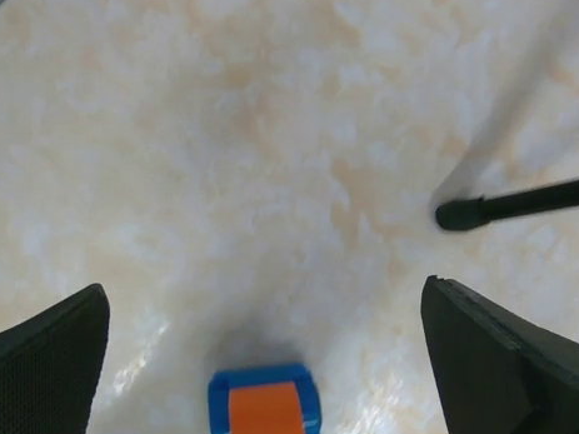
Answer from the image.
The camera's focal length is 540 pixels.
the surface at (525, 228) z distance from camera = 30.7 cm
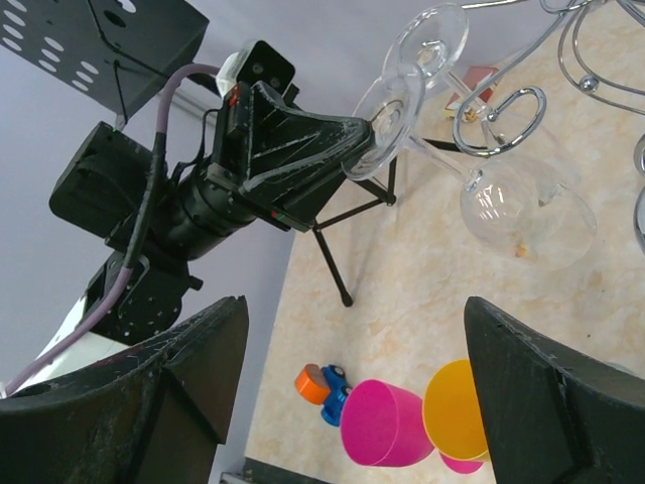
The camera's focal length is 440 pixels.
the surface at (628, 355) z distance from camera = 41.0 cm
